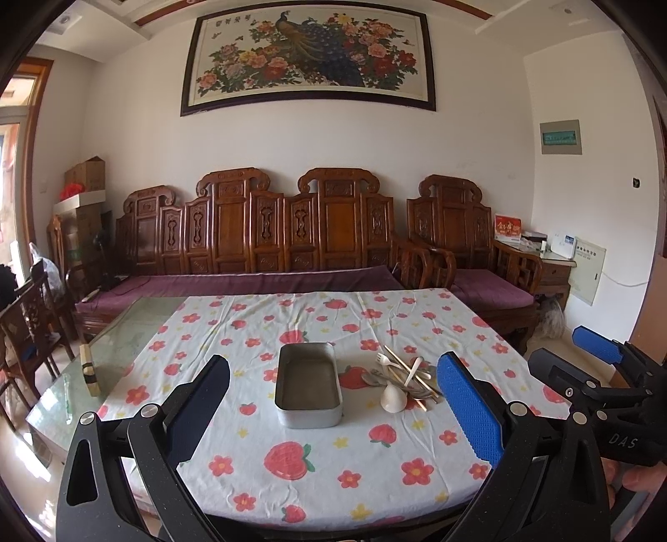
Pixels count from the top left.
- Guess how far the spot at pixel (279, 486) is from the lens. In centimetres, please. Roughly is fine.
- ~30 cm
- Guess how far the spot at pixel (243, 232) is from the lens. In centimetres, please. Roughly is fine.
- ~155 cm
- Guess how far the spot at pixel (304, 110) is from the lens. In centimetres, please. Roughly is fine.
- ~140 cm
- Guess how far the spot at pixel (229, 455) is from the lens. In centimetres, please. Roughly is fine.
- ~34 cm
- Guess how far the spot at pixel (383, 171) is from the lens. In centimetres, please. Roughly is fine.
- ~157 cm
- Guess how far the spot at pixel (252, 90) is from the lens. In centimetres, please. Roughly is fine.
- ~130 cm
